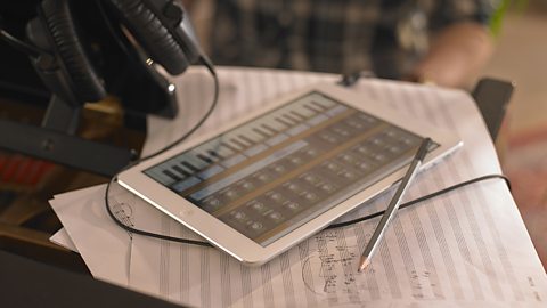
The real-world length of the white tablet at pixel <283, 170> comes to approximately 24 cm.
Judging by eye, the black cable at pixel <332, 226> is 85 cm from the camera.
